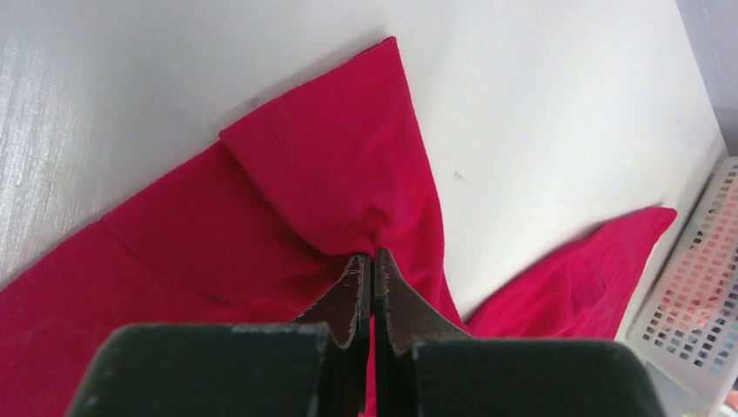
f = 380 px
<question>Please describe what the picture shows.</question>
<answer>A black gripper is pinching a red cloth that lies on a white surface, with part of a white perforated container visible at the right.</answer>
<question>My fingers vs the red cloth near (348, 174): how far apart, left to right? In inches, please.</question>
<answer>left by 0.3 inches</answer>
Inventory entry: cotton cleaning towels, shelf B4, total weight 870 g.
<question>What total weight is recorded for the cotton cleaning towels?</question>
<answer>870 g</answer>
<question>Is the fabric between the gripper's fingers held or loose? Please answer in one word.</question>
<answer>Held</answer>
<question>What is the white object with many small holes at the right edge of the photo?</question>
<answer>It appears to be a perforated plastic basket or bin.</answer>
